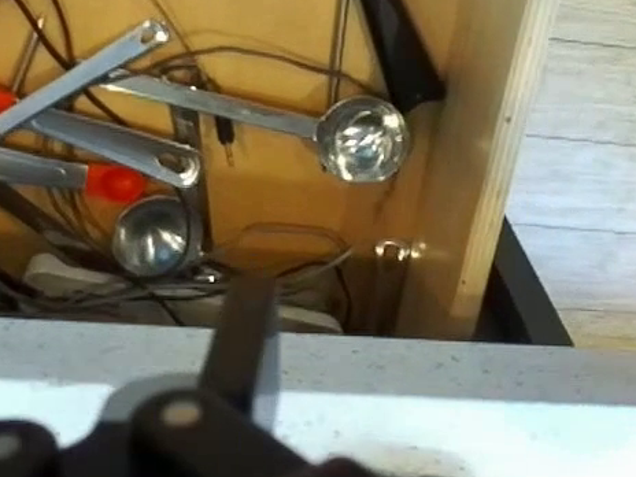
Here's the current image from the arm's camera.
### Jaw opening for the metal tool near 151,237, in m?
0.039 m

